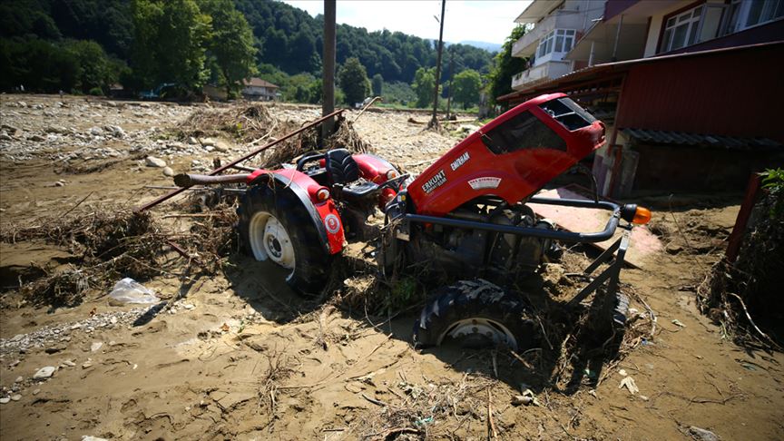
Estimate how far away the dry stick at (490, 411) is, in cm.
195.6
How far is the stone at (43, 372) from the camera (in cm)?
287.1
